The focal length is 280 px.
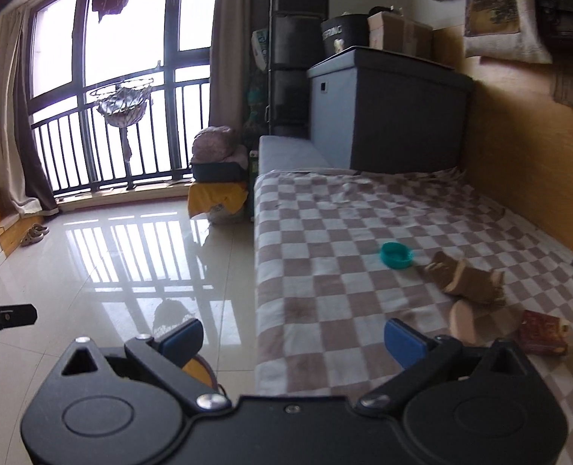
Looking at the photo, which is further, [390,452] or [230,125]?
[230,125]

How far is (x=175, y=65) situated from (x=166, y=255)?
1456 millimetres

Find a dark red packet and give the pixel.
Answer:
(542,332)

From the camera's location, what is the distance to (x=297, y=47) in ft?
3.89

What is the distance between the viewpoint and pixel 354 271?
14.67 inches

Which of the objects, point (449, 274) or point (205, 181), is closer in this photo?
point (449, 274)

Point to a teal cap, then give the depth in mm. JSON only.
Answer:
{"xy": [395, 255], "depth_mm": 404}

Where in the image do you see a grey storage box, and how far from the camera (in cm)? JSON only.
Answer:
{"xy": [384, 108], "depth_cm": 64.4}

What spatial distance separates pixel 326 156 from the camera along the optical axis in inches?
38.44

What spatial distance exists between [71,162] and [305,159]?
7.623 ft

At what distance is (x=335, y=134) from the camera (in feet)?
2.75

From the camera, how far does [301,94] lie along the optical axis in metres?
1.31

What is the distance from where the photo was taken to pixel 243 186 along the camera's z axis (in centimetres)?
159.9

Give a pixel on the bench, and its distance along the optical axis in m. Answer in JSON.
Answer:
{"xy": [328, 292], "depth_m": 0.333}

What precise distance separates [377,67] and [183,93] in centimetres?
176.0

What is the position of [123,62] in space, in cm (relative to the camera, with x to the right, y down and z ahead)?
(-132.2, -140.0, 168.3)

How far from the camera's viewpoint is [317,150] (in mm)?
1093

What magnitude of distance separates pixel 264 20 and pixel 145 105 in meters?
0.97

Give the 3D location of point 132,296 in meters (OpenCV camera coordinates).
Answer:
(-0.713, 0.284, 1.133)

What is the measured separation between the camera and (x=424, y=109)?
0.65 metres
